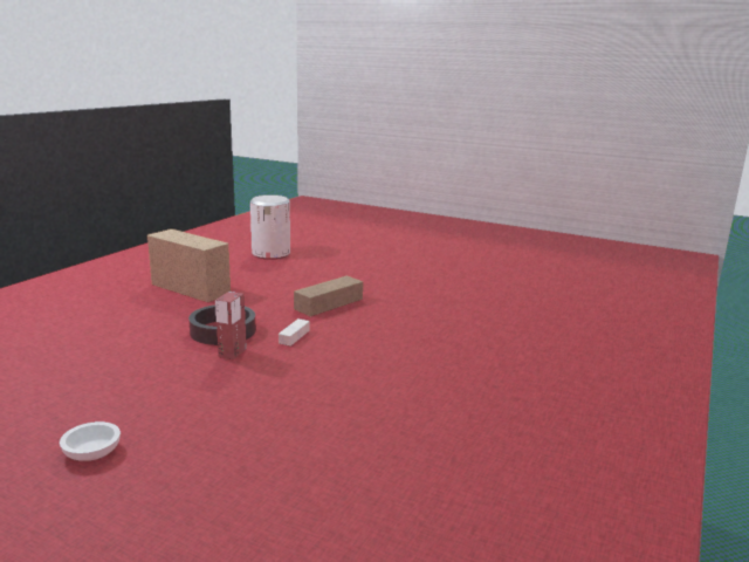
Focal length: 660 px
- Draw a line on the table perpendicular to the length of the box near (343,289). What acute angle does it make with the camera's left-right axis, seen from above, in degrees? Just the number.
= 44
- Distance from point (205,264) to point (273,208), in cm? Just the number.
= 24
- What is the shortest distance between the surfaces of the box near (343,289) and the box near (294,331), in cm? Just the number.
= 5
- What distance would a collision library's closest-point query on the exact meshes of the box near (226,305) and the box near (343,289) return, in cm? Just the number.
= 14
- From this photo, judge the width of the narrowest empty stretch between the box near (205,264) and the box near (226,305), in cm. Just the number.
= 17
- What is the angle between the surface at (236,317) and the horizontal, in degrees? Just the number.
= 90
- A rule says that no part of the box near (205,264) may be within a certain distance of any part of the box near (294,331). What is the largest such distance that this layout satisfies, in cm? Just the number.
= 18
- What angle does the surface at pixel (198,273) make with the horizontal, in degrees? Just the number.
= 90
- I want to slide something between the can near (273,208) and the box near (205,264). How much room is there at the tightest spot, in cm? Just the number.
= 17
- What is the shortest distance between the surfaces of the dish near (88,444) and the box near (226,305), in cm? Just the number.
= 20
